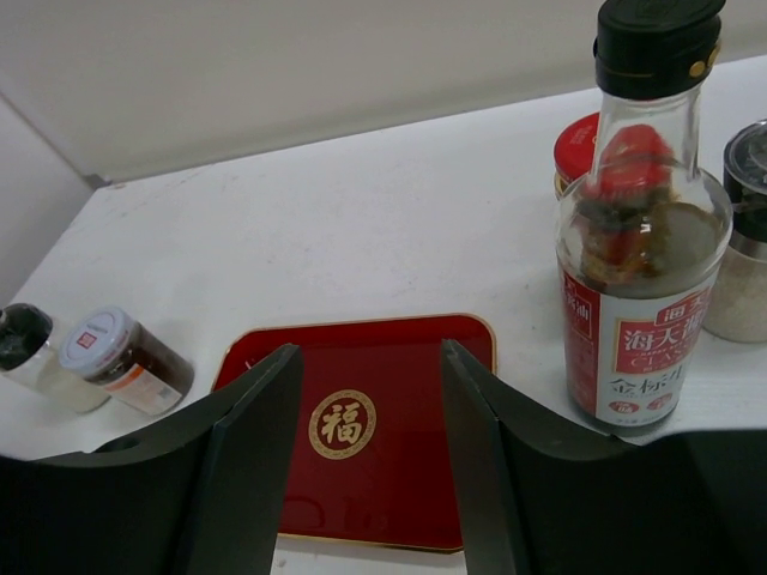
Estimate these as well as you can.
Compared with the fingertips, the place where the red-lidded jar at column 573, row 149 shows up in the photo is higher.
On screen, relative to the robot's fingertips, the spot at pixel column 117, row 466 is lower.
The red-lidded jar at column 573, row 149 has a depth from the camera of 270 mm.
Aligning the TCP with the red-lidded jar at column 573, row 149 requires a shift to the right.
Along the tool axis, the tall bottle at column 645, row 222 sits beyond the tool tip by 47 mm.
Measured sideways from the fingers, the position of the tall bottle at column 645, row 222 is 100 mm right.
